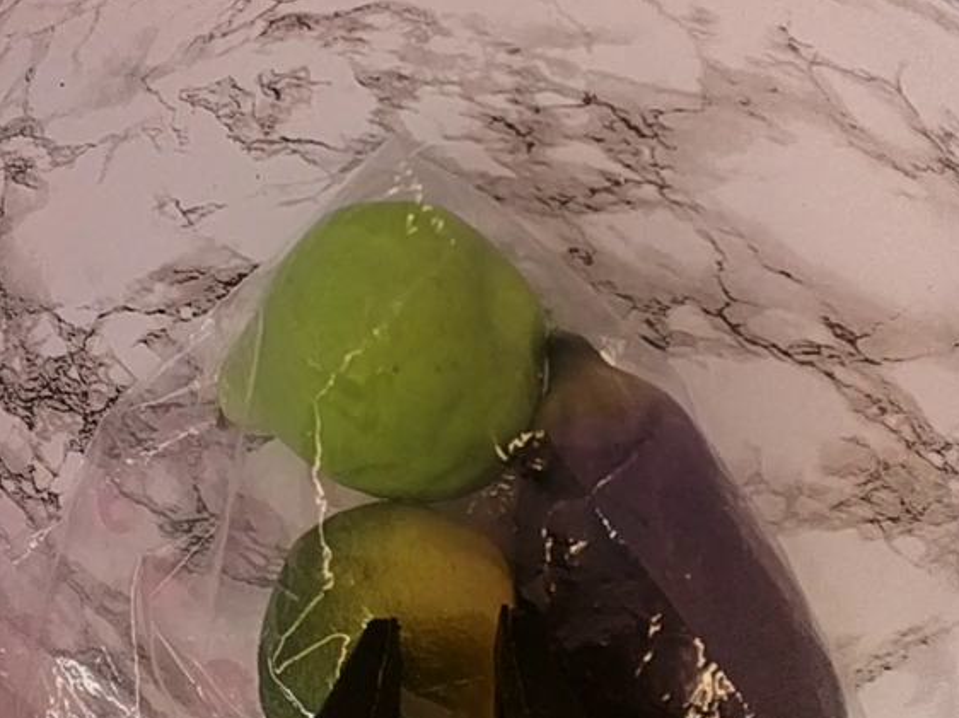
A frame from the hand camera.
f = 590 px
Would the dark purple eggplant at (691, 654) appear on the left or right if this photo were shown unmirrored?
right

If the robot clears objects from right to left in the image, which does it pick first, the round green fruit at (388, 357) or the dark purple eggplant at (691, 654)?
the dark purple eggplant

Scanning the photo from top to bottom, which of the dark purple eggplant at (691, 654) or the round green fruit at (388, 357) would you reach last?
the dark purple eggplant

